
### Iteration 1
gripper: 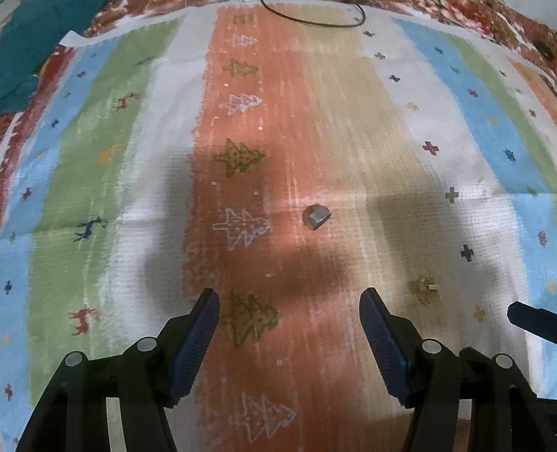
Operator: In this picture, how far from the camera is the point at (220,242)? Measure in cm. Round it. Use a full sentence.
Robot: The point at (220,242) lies at roughly 19 cm from the camera.

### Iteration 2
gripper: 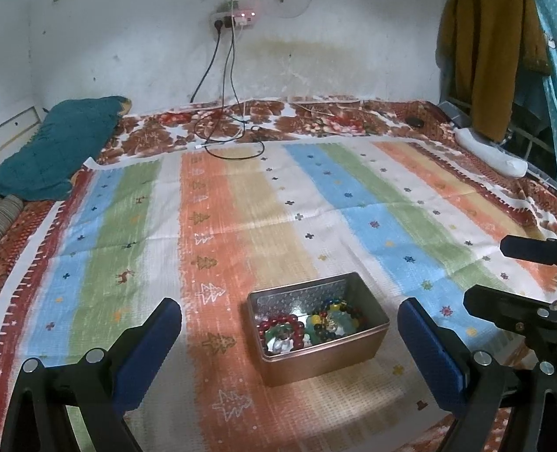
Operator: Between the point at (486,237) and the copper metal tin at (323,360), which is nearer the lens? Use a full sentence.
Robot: Between the copper metal tin at (323,360) and the point at (486,237), the lens is nearest to the copper metal tin at (323,360).
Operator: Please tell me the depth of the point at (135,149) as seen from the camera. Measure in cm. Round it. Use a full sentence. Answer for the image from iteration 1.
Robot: The point at (135,149) sits 23 cm from the camera.
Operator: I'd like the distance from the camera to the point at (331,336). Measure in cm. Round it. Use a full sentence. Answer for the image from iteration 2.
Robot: The point at (331,336) is at a depth of 32 cm.
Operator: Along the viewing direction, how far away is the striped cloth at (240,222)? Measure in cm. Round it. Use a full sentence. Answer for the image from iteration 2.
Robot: The estimated depth of the striped cloth at (240,222) from the camera is 51 cm.
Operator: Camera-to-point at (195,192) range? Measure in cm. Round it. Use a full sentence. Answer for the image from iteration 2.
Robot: The point at (195,192) sits 59 cm from the camera.
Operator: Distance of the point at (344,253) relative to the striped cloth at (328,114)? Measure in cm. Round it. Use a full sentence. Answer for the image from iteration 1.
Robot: The real-world distance between the striped cloth at (328,114) and the point at (344,253) is approximately 14 cm.
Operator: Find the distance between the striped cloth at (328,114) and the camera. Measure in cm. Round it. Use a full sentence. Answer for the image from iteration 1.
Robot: Measured from the camera, the striped cloth at (328,114) is 25 cm away.
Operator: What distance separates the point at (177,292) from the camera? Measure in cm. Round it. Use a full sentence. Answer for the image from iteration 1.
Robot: From the lens, the point at (177,292) is about 18 cm away.
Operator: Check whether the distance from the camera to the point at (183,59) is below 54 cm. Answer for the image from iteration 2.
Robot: no
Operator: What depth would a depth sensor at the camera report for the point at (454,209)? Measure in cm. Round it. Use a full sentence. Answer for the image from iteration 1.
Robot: The depth at the point at (454,209) is 21 cm.
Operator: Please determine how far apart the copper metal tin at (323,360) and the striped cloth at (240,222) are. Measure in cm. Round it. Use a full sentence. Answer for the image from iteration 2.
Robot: Between the copper metal tin at (323,360) and the striped cloth at (240,222), the distance is 32 cm.
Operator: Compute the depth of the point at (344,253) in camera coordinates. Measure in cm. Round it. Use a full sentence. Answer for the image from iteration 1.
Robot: Looking through the camera, the point at (344,253) is about 19 cm away.
